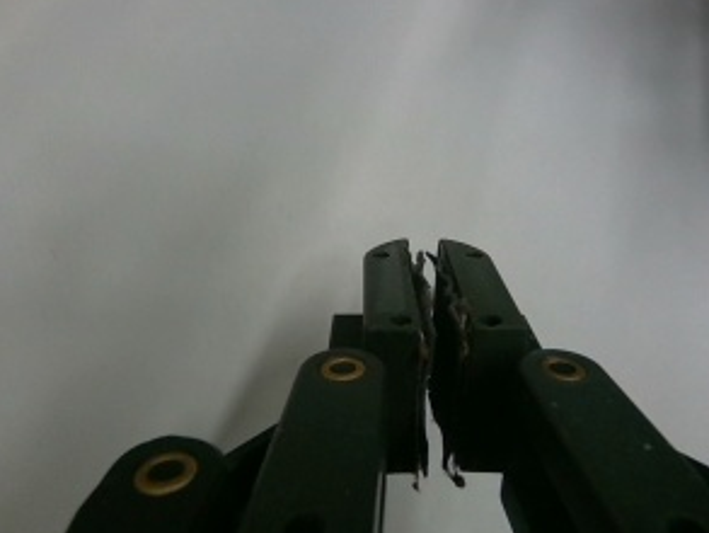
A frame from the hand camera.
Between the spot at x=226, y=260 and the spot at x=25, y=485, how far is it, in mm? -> 59
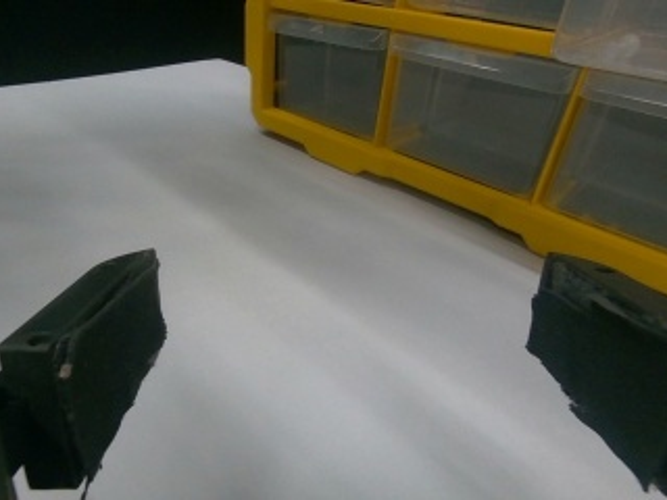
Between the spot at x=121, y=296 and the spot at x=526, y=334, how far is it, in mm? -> 202
